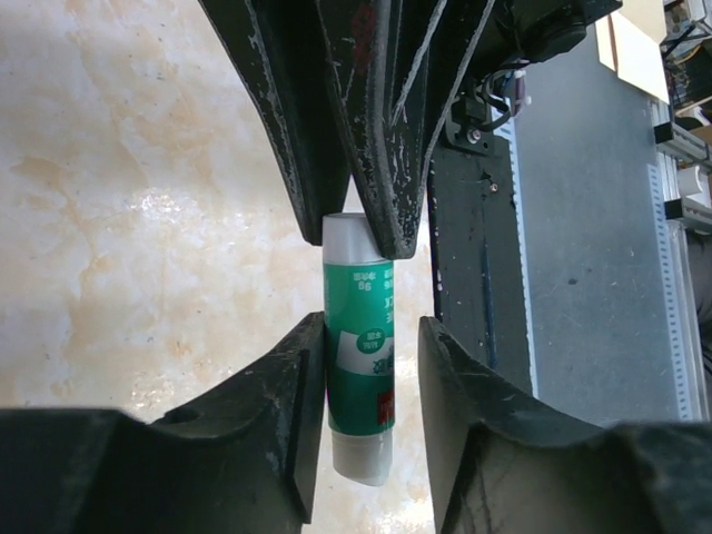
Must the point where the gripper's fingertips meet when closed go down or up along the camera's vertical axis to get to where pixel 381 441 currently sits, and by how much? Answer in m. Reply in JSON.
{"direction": "down", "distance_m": 0.029}

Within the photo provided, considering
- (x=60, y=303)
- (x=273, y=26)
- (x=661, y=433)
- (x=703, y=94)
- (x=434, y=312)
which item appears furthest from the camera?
(x=703, y=94)

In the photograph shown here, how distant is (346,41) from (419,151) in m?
0.034

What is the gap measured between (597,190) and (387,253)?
57.4 cm

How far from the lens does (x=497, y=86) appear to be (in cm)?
49.4

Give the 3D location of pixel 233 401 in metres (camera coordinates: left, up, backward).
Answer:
(0.021, -0.023, -0.081)

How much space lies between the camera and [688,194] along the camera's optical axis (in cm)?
79.9

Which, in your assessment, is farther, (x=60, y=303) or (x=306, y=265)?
(x=306, y=265)

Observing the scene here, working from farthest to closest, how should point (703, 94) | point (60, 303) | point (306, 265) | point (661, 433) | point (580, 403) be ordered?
point (703, 94) → point (580, 403) → point (306, 265) → point (60, 303) → point (661, 433)

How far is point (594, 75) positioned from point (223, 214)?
581 mm

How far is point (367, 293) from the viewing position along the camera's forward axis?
12.4cm

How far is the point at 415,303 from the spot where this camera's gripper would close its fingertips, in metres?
0.243

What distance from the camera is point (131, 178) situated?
270 millimetres

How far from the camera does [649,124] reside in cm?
74.0

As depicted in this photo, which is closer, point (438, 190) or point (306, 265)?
point (306, 265)

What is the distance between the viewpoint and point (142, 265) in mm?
267

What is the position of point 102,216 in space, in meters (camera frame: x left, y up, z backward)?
(0.135, 0.027, -0.258)

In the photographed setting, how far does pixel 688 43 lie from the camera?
2.677 m

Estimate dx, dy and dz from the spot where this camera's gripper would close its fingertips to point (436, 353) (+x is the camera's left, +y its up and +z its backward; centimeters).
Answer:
(-1.4, 0.0, 4.1)

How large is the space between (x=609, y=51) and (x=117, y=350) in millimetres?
744

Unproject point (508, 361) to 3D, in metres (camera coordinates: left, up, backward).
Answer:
(-0.143, -0.088, -0.443)

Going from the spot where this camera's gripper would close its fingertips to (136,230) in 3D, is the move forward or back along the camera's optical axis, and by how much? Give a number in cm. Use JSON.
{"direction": "forward", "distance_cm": 11.8}

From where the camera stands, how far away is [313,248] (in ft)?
1.100

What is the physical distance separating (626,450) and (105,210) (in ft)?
0.910

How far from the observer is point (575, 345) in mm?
518

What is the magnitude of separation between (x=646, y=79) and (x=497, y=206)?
19.35 inches

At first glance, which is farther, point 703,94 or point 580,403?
point 703,94
